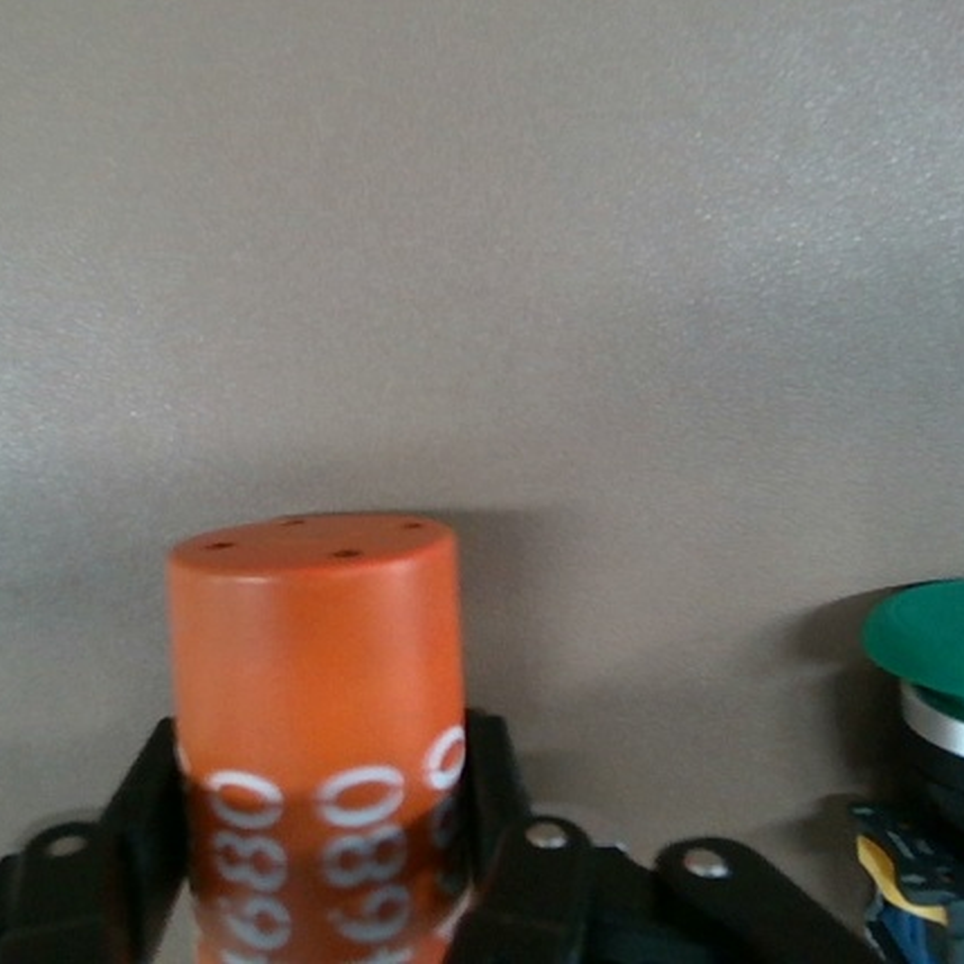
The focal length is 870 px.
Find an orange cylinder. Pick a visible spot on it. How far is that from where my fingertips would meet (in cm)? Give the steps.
Where the fingertips would meet: pixel (332, 763), depth ≈ 16.4 cm
Orange cylinder: pixel (317, 621), depth ≈ 12.2 cm
Ahead = object depth - fingertip depth = 12.2 - 16.4 = -4.2 cm
Right of the fingertips ≈ 0.1 cm
Down from the fingertips ≈ -3.6 cm
Distance = √(ahead² + right² + down²) = √((-4.2)² + 0.1² + (-3.6)²) = 5.5 cm
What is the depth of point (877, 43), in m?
0.141
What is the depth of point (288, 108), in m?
0.153
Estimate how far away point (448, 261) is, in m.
0.152
